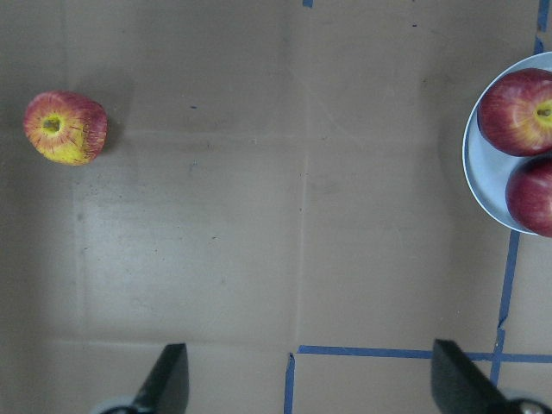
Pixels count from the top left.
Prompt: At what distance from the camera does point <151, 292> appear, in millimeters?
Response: 450 mm.

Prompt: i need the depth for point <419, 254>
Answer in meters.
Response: 0.438 m.

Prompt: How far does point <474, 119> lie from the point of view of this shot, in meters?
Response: 0.405 m.

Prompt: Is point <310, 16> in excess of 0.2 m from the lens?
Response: Yes.

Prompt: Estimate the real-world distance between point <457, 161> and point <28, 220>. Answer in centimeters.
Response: 47.1 cm.

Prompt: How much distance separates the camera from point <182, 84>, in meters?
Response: 0.415 m.

